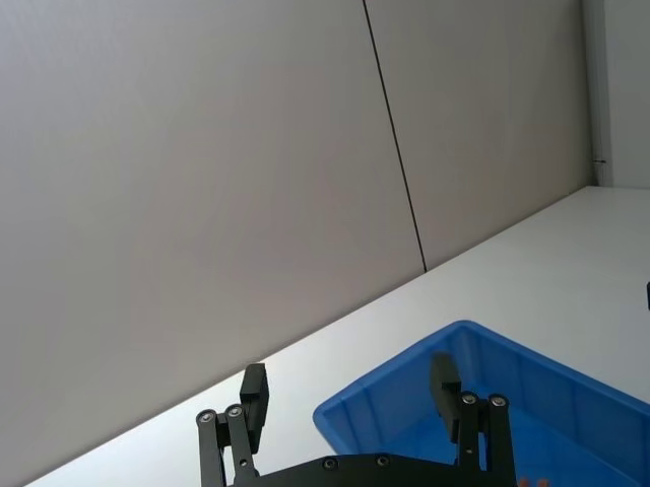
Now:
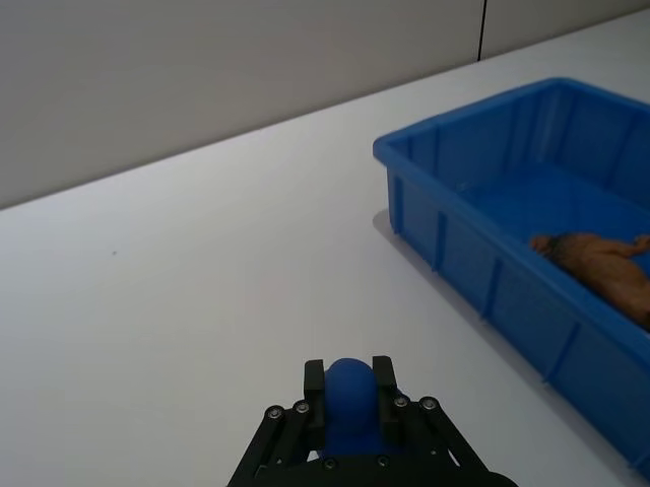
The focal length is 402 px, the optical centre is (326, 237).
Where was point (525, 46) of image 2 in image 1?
[466, 250]
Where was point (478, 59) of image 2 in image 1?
[425, 270]
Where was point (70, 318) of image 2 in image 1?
out of view
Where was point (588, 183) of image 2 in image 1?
[512, 404]
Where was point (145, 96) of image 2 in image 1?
[148, 363]
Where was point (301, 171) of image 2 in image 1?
[276, 415]
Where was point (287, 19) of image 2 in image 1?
[259, 282]
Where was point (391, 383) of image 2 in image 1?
out of view
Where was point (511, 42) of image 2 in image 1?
[452, 251]
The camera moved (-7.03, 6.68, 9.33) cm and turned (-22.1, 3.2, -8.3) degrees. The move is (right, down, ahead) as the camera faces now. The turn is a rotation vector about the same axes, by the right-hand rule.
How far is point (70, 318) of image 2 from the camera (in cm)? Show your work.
Match in image 1: out of view, so can't triangulate
Estimated depth ≈ 26.0 cm
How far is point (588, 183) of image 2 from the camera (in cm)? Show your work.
Match in image 1: (512, 404)
Lens distortion: small
With the camera's turn undone = (512, 404) rotated by (22.1, -3.2, 8.3) degrees = (458, 259)
Disparity in x = 458 − 588 = -130 px
Pixels from centre = 458 − 326 = 132 px
Depth = (focal length × move right − pixels from centre × move ahead) ÷ disparity = (402 × (-7.03) − 132 × 9.33) ÷ (-130) = (-2826.06 − 1231.56) ÷ (-130) = -4057.62 ÷ (-130) = 31.2 cm
